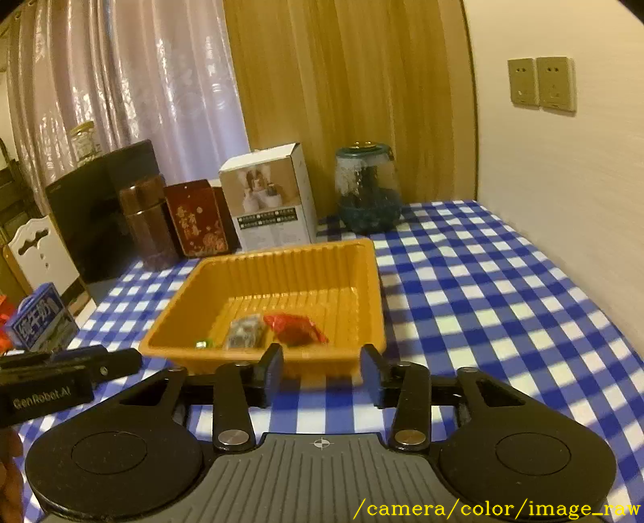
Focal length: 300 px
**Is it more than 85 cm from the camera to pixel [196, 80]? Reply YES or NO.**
YES.

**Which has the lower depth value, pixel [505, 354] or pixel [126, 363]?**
Pixel [126, 363].

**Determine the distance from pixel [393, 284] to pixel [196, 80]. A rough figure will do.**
Roughly 143 cm.

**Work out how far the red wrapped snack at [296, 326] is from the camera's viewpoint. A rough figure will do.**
Somewhere near 34 cm.

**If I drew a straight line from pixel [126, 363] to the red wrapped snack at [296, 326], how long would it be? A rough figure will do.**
Just about 20 cm.

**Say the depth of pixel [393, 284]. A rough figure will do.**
I'd say 43 cm.

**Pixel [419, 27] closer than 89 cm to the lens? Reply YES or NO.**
YES.

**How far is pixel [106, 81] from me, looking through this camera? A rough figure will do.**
About 102 cm from the camera.

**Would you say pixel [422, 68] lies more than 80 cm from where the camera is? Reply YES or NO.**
NO.

